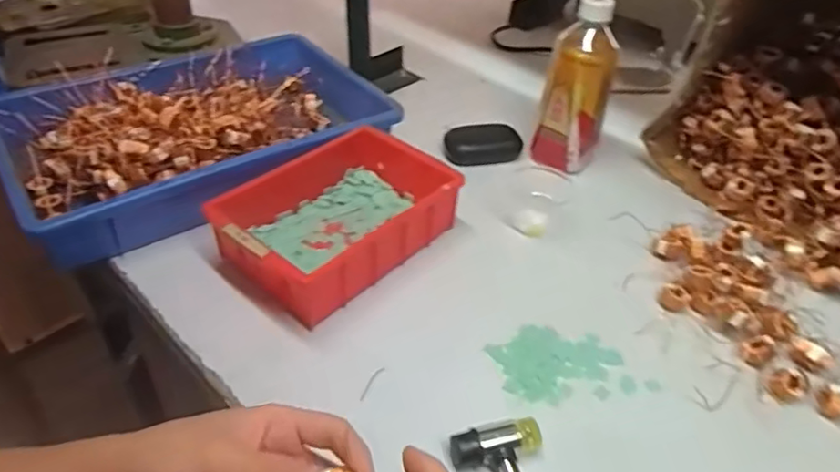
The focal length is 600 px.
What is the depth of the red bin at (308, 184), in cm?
54.5
